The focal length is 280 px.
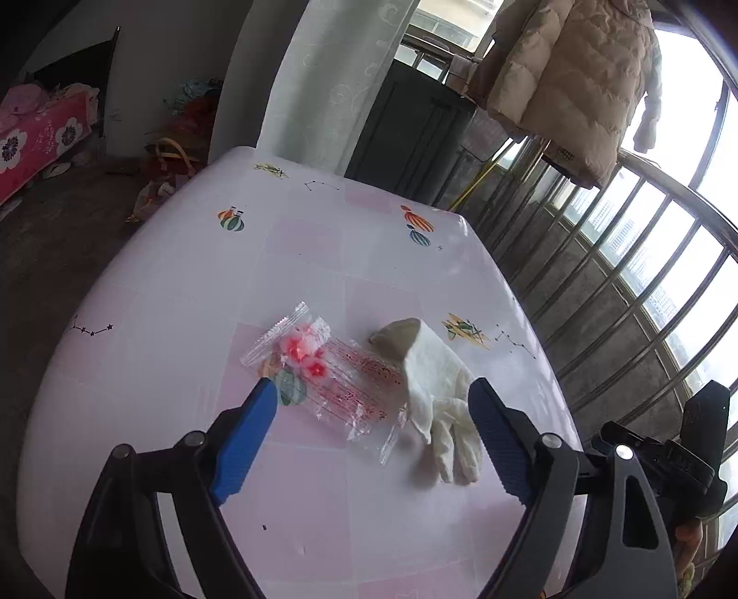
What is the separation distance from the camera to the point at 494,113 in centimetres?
58.4

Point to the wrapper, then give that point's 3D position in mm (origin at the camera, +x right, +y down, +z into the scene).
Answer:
(332,372), at (-28, 49, 222)

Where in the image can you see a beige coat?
(572, 77)

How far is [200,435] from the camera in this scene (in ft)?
0.224

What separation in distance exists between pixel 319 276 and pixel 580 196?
4.067ft

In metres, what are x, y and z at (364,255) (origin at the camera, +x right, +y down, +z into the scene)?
(-0.005, -0.070, 0.355)

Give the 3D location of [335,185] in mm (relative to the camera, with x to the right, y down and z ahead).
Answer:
(-62, -233, 487)

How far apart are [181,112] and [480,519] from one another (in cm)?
143.5

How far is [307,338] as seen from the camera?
235 mm

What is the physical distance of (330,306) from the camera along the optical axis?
0.889 feet

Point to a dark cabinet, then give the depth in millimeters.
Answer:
(411, 124), 754 millimeters

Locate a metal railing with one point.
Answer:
(646, 257)

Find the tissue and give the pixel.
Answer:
(435, 387)

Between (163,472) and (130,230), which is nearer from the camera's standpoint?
(163,472)

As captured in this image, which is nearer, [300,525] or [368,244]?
[300,525]

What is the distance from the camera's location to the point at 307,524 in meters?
0.135

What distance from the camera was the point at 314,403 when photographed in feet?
0.648

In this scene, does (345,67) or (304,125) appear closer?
(345,67)

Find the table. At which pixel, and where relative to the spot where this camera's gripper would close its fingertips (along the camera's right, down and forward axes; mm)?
(161,286), offset (-183, -57, 71)

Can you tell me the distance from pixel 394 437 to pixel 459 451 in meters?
0.061

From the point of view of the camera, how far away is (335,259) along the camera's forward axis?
325 mm

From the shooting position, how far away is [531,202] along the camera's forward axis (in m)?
1.232

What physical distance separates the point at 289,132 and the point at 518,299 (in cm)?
115.4
